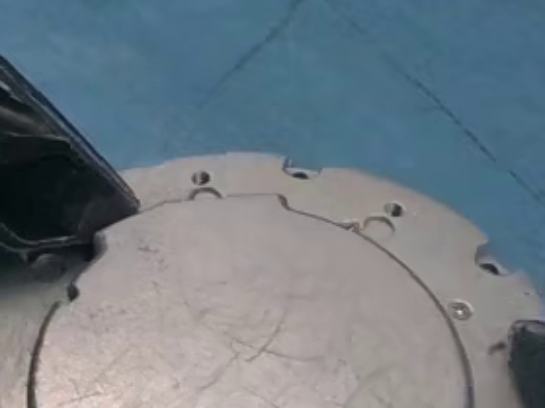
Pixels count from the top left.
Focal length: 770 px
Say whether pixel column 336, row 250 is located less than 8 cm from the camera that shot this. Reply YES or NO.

NO

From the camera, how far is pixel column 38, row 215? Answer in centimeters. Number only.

10.7

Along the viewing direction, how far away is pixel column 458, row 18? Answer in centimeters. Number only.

23.1

